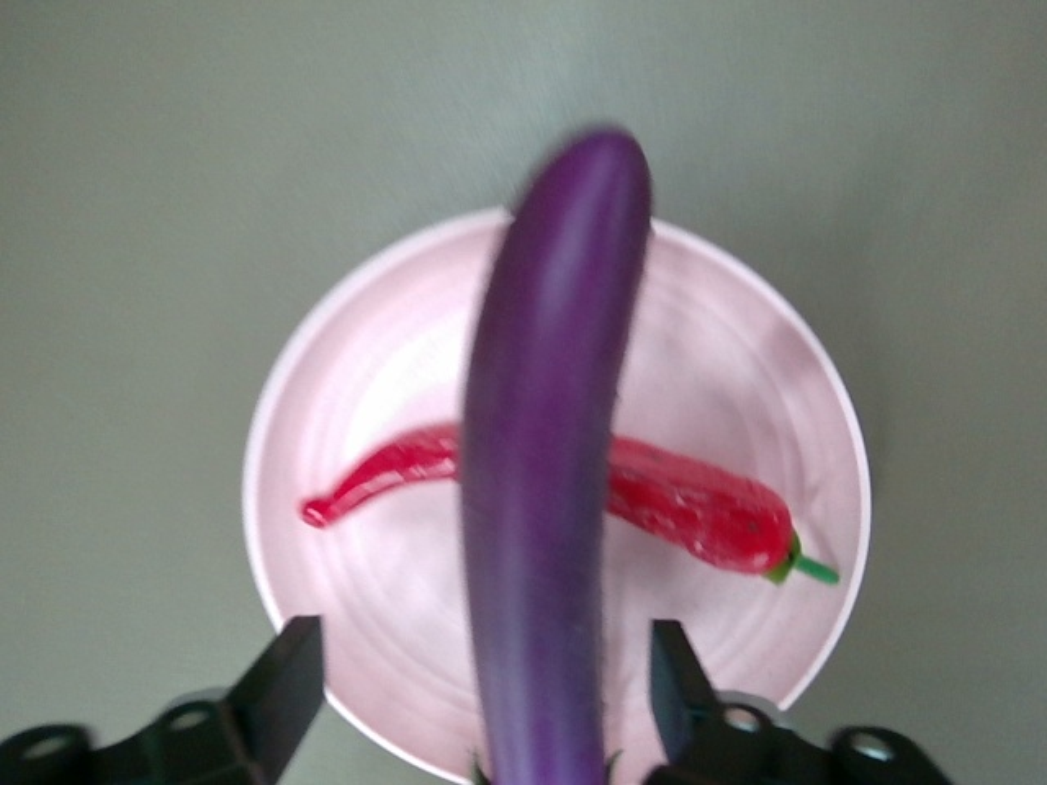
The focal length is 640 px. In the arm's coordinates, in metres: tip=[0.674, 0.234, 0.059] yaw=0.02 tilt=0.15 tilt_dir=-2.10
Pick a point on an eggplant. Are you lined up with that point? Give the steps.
Eggplant: pixel (550, 339)
Spot straight below the gripper: (488, 639)
Error right in the image ≈ 0.017 m
Error up in the image ≈ 0.079 m
Image right, in the arm's axes = (cos(yaw), sin(yaw)) = (cos(0.02), sin(0.02)) = (1.000, 0.020)
Image up, in the arm's axes = (-sin(yaw), cos(yaw)) = (-0.020, 1.000)
Move = error right × image right + error up × image up = 0.017 × (1.000, 0.020) + 0.079 × (-0.020, 1.000) = (0.015, 0.079) m
New position = tip + move = (0.674, 0.234) + (0.015, 0.079) = (0.689, 0.313) m
Distance to move = √(0.015² + 0.079²) = 0.080 m
Lined up (within 0.02 m)? 0.080 ≥ 0.02, so no
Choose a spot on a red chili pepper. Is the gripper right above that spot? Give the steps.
Red chili pepper: pixel (722, 515)
Spot straight below the gripper: (488, 639)
Error right in the image ≈ 0.065 m
Error up in the image ≈ 0.022 m
Image right, in the arm's axes = (cos(yaw), sin(yaw)) = (cos(0.02), sin(0.02)) = (1.000, 0.020)
Image up, in the arm's axes = (-sin(yaw), cos(yaw)) = (-0.020, 1.000)
Move = error right × image right + error up × image up = 0.065 × (1.000, 0.020) + 0.022 × (-0.020, 1.000) = (0.065, 0.023) m
New position = tip + move = (0.674, 0.234) + (0.065, 0.023) = (0.739, 0.257) m
Distance to move = √(0.065² + 0.023²) = 0.069 m
Lined up (within 0.02 m)? 0.069 ≥ 0.02, so no
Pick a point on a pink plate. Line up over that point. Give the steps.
Pink plate: pixel (732, 385)
Spot straight below the gripper: (488, 639)
Error right in the image ≈ 0.072 m
Error up in the image ≈ 0.056 m
Image right, in the arm's axes = (cos(yaw), sin(yaw)) = (cos(0.02), sin(0.02)) = (1.000, 0.020)
Image up, in the arm's axes = (-sin(yaw), cos(yaw)) = (-0.020, 1.000)
Move = error right × image right + error up × image up = 0.072 × (1.000, 0.020) + 0.056 × (-0.020, 1.000) = (0.071, 0.057) m
New position = tip + move = (0.674, 0.234) + (0.071, 0.057) = (0.745, 0.291) m
Distance to move = √(0.071² + 0.057²) = 0.091 m
Lined up before the move (within 0.02 m)? 0.091 ≥ 0.02, so no
